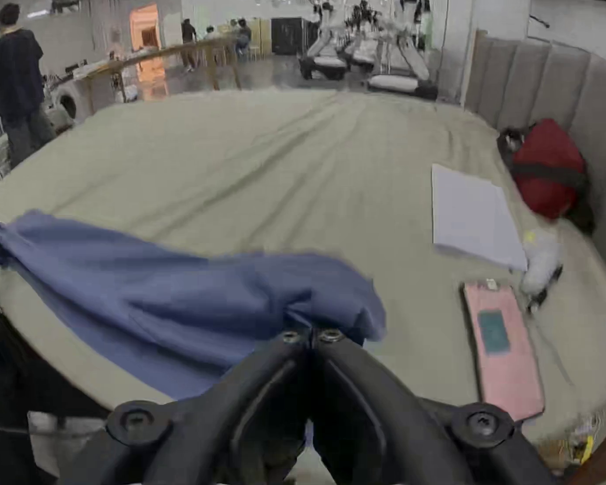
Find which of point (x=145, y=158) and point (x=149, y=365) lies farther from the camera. point (x=145, y=158)
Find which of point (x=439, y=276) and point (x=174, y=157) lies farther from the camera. point (x=174, y=157)
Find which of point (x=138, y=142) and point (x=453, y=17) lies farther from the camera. point (x=453, y=17)
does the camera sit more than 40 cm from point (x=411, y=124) Yes
